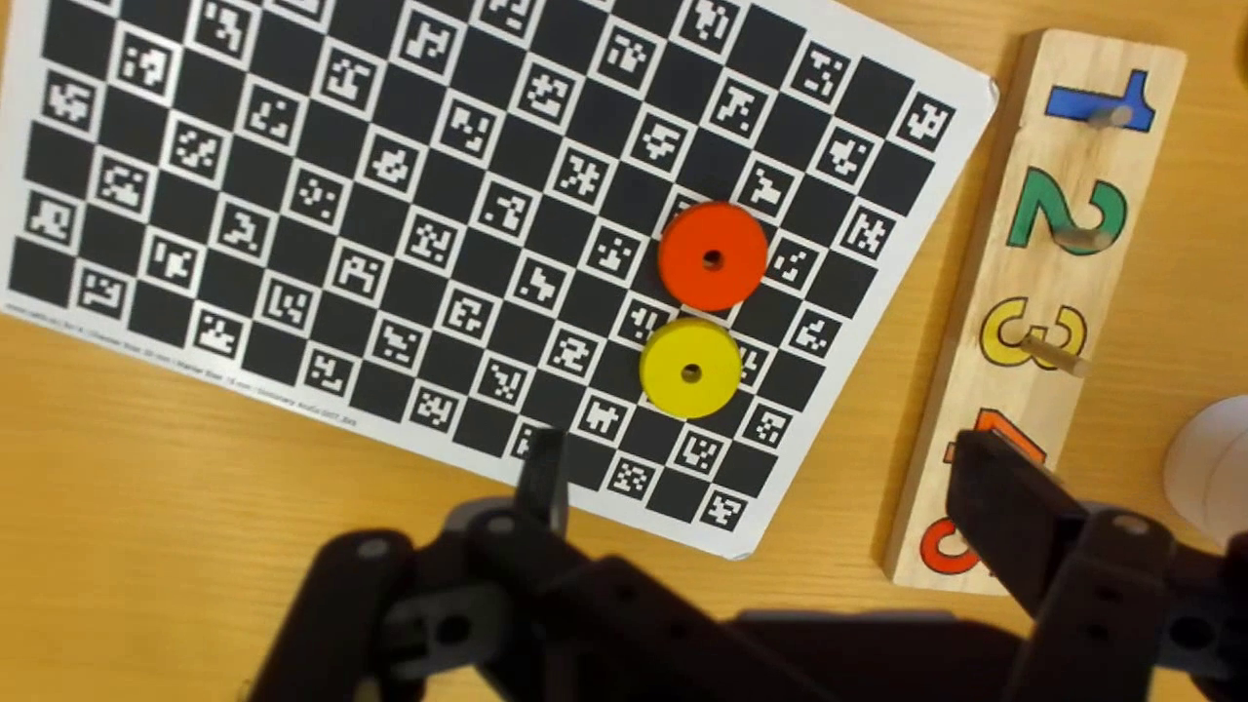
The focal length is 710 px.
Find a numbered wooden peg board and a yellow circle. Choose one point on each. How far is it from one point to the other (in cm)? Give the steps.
Numbered wooden peg board: pixel (1072, 164), depth ≈ 25.3 cm
Yellow circle: pixel (690, 357), depth ≈ 25.4 cm
Difference in the image plane ≈ 15.1 cm
Depth difference = 25.4 - 25.3 = 0.1 cm
Straight-line distance = √(difference in the image plane² + depth difference²) = √(15.1² + 0.1²) = 15.1 cm
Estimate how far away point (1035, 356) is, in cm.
26.9
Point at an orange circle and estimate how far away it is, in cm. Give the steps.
Pixel: (713, 247)
Opposite edges: (712, 203), (712, 311)
Size in the image = 311 - 203 = 108 px
Actual size ≈ 3.7 cm
Distance = focal length · actual size / size in the image = 710 · 3.7 / 108 = 24.3 cm
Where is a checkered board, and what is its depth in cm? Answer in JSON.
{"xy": [348, 191], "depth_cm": 24.2}
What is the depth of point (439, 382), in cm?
26.5
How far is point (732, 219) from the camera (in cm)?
23.9
